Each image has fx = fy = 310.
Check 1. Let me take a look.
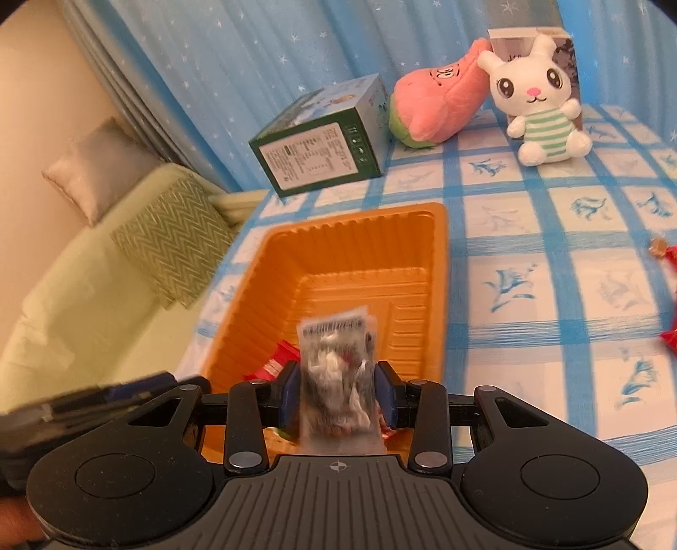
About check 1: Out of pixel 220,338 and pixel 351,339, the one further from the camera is pixel 220,338.
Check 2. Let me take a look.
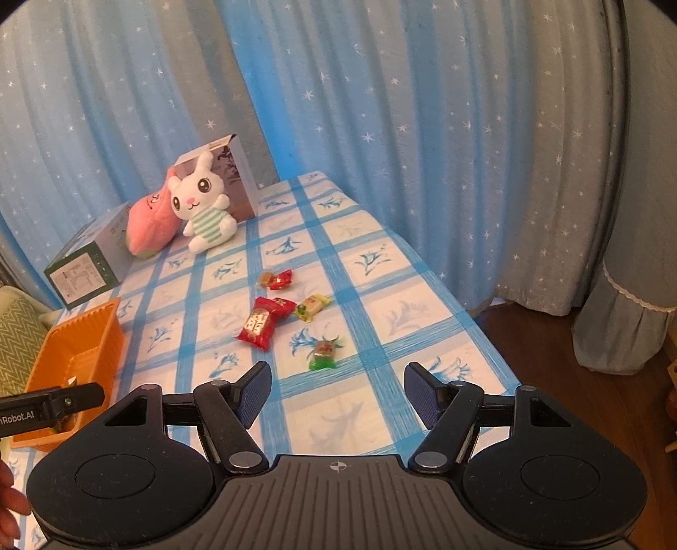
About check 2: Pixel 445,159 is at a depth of 82.8 centimetres.
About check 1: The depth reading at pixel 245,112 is 96.6 centimetres.
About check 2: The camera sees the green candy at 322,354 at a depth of 33.8 centimetres.
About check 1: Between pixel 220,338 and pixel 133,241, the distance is 91.8 centimetres.
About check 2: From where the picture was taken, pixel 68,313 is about 59.0 centimetres away.
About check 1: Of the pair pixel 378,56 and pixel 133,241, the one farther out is pixel 133,241.
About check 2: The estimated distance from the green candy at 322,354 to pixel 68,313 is 71.4 centimetres.
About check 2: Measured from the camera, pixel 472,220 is 95.8 centimetres away.
